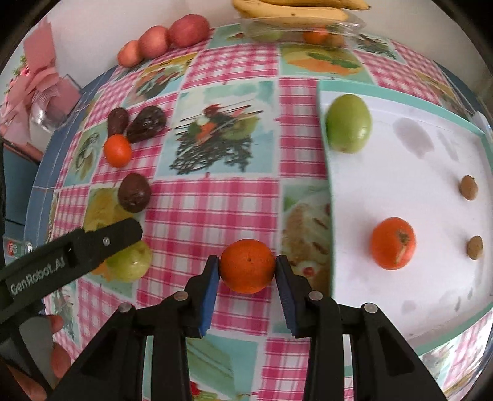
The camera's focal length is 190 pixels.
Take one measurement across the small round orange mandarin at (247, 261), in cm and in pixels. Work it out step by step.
Actual size ≈ 3.4 cm
Opposite edges: (246, 294), (249, 239)
Apparent size = √((249 - 246)² + (294 - 239)²) = 55 px
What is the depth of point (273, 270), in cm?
11.1
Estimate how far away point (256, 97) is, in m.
0.170
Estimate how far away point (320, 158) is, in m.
0.144
